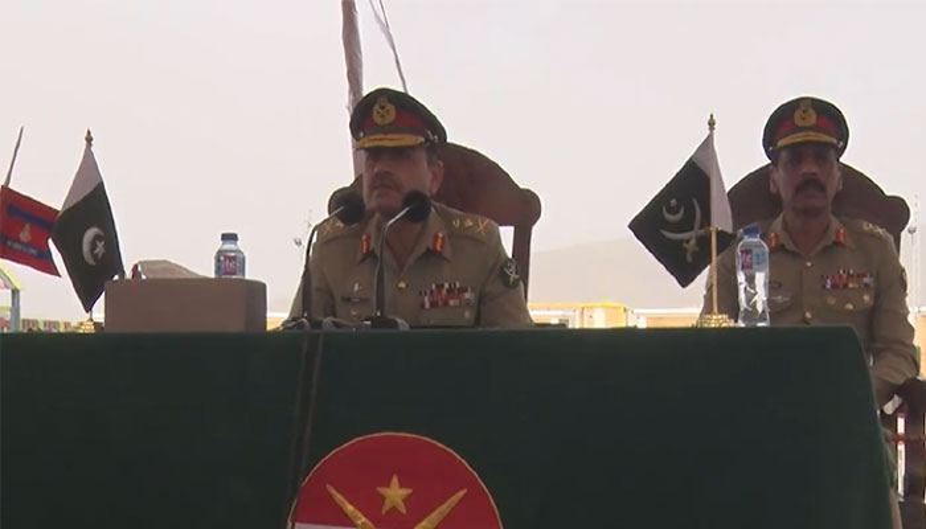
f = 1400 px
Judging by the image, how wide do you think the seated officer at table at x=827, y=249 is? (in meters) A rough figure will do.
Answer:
Approximately 0.5 m
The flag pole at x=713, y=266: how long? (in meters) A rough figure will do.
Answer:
Approximately 0.4 m
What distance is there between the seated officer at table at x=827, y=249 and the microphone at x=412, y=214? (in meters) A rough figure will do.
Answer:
Approximately 1.5 m
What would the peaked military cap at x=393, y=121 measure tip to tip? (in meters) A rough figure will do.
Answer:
Approximately 0.3 m
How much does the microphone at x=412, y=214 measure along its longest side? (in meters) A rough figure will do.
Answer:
Approximately 0.3 m
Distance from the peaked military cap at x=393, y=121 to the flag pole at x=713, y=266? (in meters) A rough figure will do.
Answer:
Approximately 1.2 m
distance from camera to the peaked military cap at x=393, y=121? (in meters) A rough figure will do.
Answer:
Approximately 3.8 m
